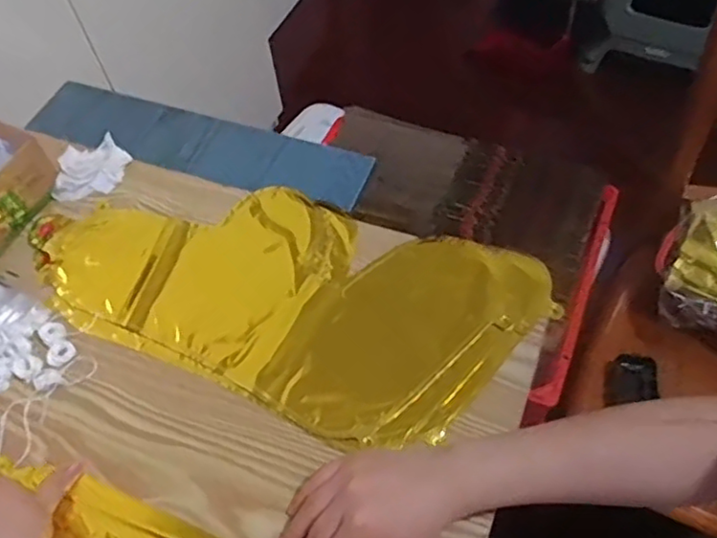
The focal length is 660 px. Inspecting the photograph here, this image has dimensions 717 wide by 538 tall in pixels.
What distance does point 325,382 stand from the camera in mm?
546

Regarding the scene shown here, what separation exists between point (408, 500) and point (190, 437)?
0.190m

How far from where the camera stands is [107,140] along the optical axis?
0.693m

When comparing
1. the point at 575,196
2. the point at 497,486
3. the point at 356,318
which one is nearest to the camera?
the point at 497,486

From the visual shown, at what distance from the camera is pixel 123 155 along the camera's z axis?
2.280 feet

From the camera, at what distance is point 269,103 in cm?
173.6

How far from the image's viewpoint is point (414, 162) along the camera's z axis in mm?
1005

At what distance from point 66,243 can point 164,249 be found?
0.099 metres

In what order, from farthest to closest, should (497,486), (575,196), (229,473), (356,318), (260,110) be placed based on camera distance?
(260,110) > (575,196) > (356,318) > (229,473) > (497,486)

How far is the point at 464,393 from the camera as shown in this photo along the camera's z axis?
53.7cm

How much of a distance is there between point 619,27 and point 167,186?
1.598 m

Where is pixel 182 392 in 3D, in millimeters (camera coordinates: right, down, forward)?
(-147, 103, 553)

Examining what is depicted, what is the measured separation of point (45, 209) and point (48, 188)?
24mm

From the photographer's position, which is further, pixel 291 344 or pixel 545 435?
pixel 291 344

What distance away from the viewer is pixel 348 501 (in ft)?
1.452

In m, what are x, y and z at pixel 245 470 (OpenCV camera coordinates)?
(-0.088, 0.156, 0.514)

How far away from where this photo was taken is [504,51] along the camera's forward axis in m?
1.919

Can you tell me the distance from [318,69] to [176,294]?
1.943m

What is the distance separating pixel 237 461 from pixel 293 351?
0.099 m

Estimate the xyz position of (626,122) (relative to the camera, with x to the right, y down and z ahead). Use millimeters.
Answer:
(770, -422, 1899)

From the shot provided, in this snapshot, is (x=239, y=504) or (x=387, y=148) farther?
(x=387, y=148)

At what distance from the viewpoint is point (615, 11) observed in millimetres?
1825

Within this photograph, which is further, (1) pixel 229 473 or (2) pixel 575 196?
(2) pixel 575 196
